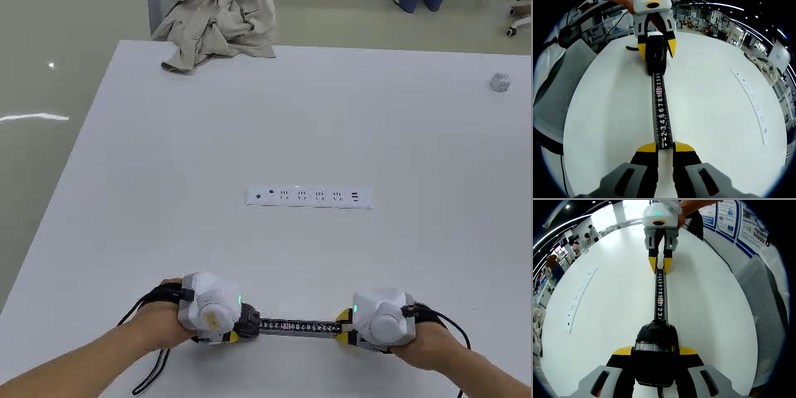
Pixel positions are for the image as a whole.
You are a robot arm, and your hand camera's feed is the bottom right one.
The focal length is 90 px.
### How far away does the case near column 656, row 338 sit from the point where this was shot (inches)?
Its depth is about 3.2 inches.

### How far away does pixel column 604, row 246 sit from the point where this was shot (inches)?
Its depth is about 18.9 inches.

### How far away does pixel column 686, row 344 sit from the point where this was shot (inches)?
Its depth is about 5.6 inches.

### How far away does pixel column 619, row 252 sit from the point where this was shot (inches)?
Its depth is about 13.8 inches.

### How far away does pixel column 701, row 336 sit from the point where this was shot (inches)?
Its depth is about 5.8 inches.

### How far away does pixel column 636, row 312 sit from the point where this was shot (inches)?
Its depth is about 7.1 inches.

